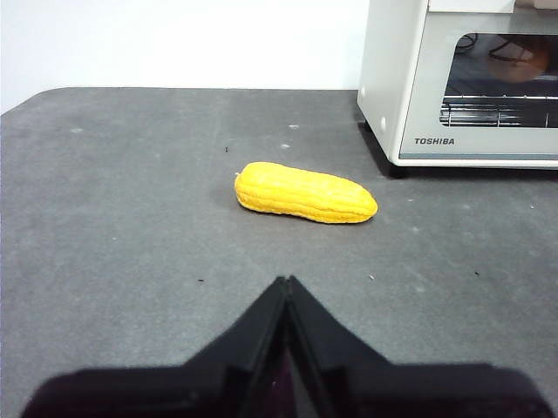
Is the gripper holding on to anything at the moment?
No, the gripper doesn't appear to be holding or touching anything.

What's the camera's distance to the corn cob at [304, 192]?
Approximately 35.6 centimetres

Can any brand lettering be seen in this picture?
Yes, it can.

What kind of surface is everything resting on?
A dark grey, flat surface

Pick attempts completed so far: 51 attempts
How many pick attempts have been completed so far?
51 attempts

